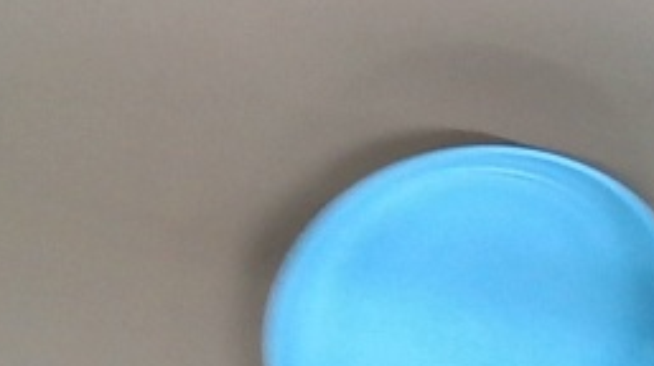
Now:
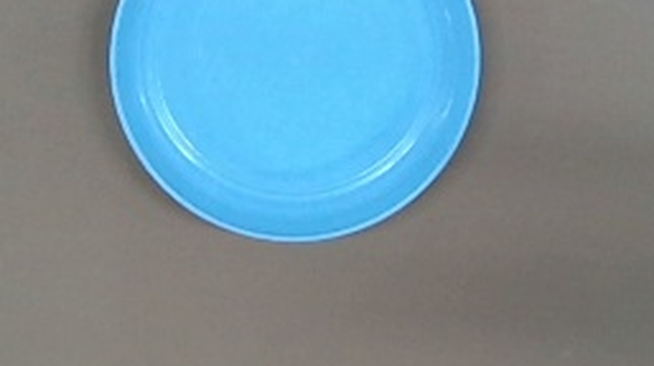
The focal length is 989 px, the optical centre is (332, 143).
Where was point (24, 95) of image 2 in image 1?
[152, 310]
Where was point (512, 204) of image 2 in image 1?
out of view
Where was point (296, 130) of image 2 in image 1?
out of view
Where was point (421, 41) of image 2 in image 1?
[610, 318]
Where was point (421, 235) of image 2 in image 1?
out of view
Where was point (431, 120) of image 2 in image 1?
out of view
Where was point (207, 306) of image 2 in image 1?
out of view
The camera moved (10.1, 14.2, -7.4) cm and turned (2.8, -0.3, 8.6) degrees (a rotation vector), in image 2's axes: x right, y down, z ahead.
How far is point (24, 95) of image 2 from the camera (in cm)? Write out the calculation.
Match in image 1: (152, 310)
Lens distortion: small
Corrected for the turn = (152, 310) rotated by (-2.8, 0.3, -8.6) degrees = (186, 385)
Shift in y = 385 − 95 = 290 px
Pixels from centre = 385 − 143 = 242 px
Depth = (focal length × move down − pixels from centre × move ahead) / shift = (989 × 14.2 − 242 × (-7.4)) / 290 = (14043.8 − (-1790.8)) / 290 = 15834.6 / 290 = 54.6 cm
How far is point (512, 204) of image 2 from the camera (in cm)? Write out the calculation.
Match in image 1: out of view, so can't triangulate
Estimated depth ≈ 57.7 cm
